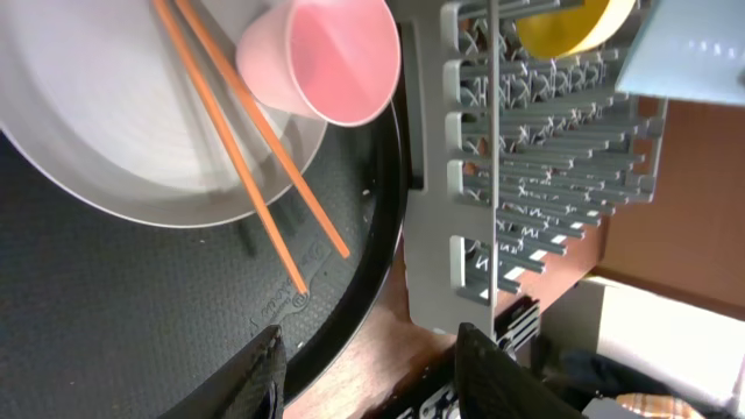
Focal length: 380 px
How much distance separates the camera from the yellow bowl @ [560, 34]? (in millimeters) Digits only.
366
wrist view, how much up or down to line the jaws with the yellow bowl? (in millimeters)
up: 66
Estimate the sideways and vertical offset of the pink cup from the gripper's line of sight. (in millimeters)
left: 23; up: 67
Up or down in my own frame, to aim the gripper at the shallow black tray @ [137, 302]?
down
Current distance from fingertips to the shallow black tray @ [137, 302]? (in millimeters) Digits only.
207
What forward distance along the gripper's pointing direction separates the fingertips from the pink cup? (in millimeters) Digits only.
169
